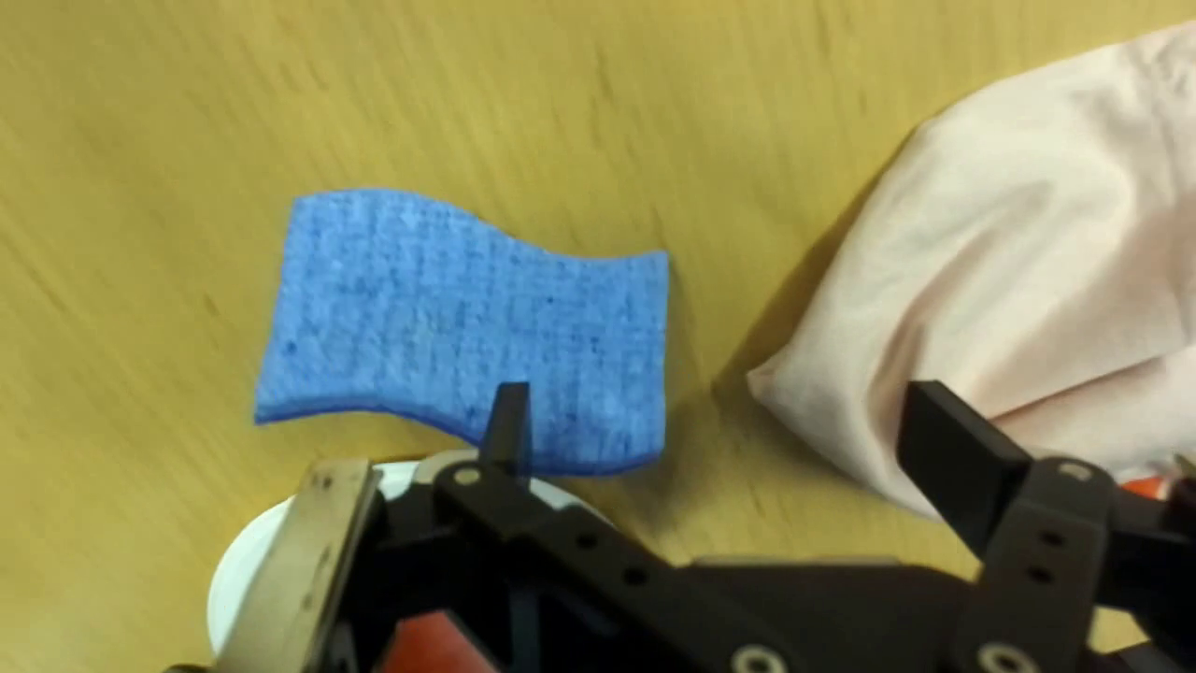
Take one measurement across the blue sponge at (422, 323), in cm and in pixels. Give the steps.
True span ≈ 10.8 cm
Edge pixels: (278, 297), (663, 368)
Span in the image = √((663 - 278)² + (368 - 297)²) = 391 px
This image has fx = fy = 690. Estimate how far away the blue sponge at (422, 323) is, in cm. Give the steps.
Depth = focal length × true span / span in the image = 690 × 10.8 / 391 = 19.1 cm
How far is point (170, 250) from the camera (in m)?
0.206
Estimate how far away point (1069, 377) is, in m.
0.206
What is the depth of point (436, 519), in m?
0.112
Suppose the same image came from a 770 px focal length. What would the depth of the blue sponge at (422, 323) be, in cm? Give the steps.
Depth = focal length × true span / span in the image = 770 × 10.8 / 391 = 21.3 cm
